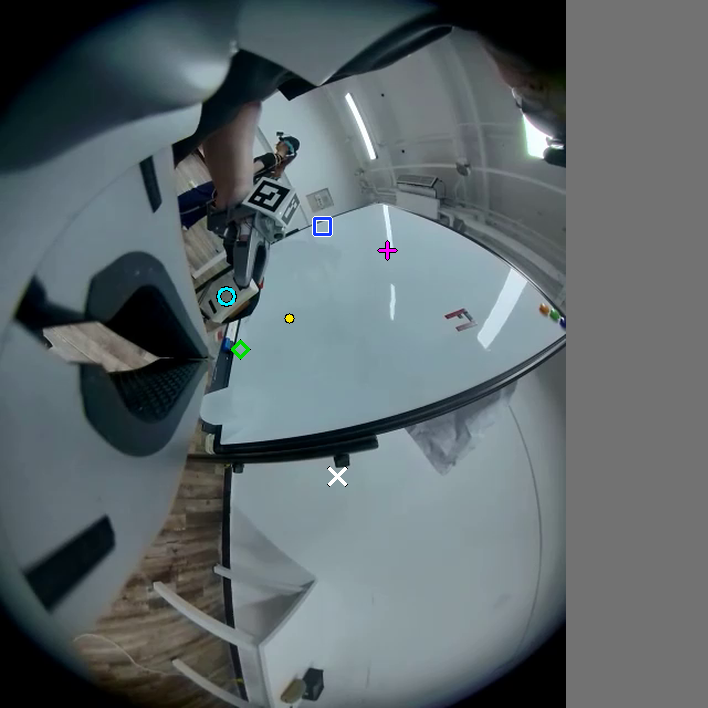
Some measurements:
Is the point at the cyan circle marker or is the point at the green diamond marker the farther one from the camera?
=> The point at the green diamond marker is deeper.
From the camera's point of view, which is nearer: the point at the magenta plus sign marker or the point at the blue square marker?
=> The point at the magenta plus sign marker is closer.
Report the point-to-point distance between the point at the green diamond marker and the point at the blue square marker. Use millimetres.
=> Approximately 906 millimeters.
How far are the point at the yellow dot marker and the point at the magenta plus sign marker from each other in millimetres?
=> My estimate is 414 millimeters.
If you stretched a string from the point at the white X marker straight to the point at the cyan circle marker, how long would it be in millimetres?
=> Estimated: 1115 millimeters.
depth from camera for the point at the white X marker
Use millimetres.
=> That's 872 millimeters.
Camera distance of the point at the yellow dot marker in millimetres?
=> Close to 463 millimeters.
